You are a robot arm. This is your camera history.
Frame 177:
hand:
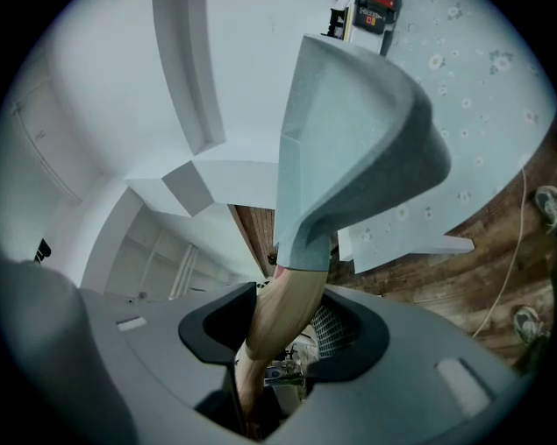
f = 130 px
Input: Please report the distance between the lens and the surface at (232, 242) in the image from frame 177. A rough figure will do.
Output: 1.7 m.
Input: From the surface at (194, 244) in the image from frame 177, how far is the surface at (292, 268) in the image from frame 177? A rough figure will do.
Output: 2.8 m.
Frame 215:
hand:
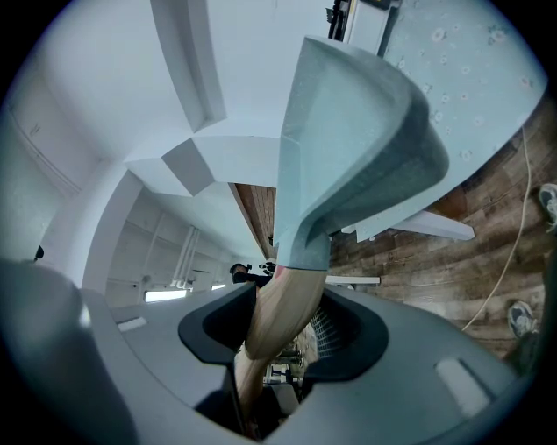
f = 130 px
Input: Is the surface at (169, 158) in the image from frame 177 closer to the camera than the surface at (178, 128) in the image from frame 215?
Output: No.
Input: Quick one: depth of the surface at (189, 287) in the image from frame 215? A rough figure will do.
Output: 2.6 m.
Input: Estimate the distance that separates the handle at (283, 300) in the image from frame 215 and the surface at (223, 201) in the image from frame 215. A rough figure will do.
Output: 1.3 m.
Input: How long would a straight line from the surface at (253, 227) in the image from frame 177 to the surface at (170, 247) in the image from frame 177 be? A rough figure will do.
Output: 1.8 m.
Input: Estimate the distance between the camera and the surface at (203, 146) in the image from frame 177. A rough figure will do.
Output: 0.7 m.
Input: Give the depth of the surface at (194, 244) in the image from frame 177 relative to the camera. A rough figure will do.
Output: 2.3 m.
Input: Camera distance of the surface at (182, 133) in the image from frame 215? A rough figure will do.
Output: 0.6 m.
